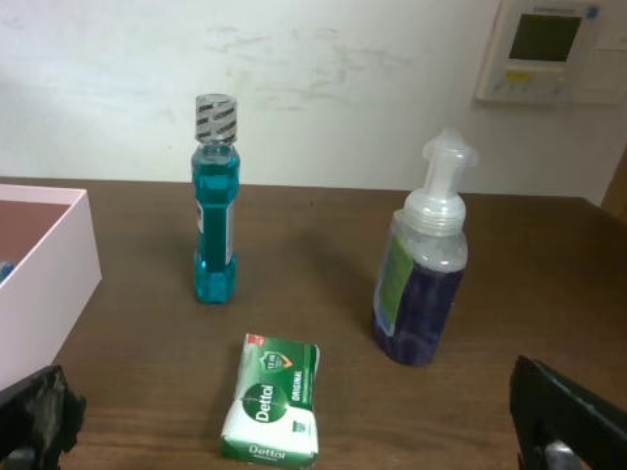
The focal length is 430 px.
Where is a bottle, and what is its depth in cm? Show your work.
Position in the image: (426, 253)
Edges: (389, 237), (467, 256)
Span in the image = √((467 − 389)² + (256 − 237)²) = 80 px
Real span ≈ 5.5 cm
Depth = focal length × real span ÷ span in the image = 430 × 5.5 ÷ 80 = 29.6 cm
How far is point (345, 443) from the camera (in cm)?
27.2
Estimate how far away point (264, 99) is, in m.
0.571
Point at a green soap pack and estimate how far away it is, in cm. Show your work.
Position in the image: (269, 431)
Edges: (234, 396), (313, 407)
Span in the image = √((313 − 234)² + (407 − 396)²) = 80 px
Real span ≈ 4.9 cm
Depth = focal length × real span ÷ span in the image = 430 × 4.9 ÷ 80 = 26.3 cm
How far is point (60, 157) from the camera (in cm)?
59.8
